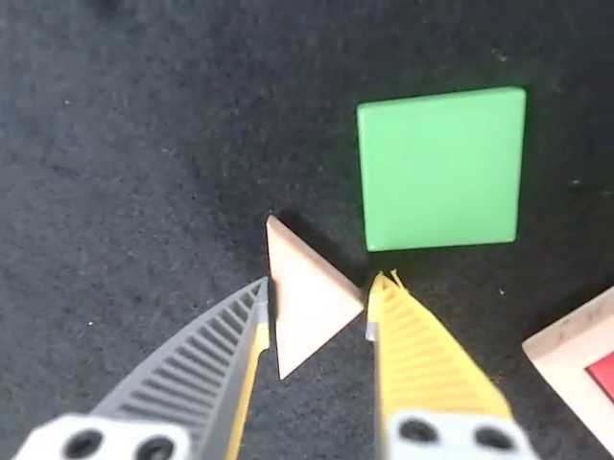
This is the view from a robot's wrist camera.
| farthest of the spot at (x=149, y=288) and the spot at (x=479, y=233) | the spot at (x=149, y=288) |
| farthest of the spot at (x=45, y=388) and the spot at (x=172, y=376) | the spot at (x=45, y=388) |
| distance between the spot at (x=172, y=376) and the spot at (x=149, y=288) | 0.039 m |
| depth of the spot at (x=125, y=54) | 0.099 m |
| camera range to the spot at (x=572, y=58) | 0.092 m |
| 3D dist the spot at (x=125, y=54) to the spot at (x=45, y=388) | 0.107 m |
| the spot at (x=591, y=62) range from camera | 0.092 m |
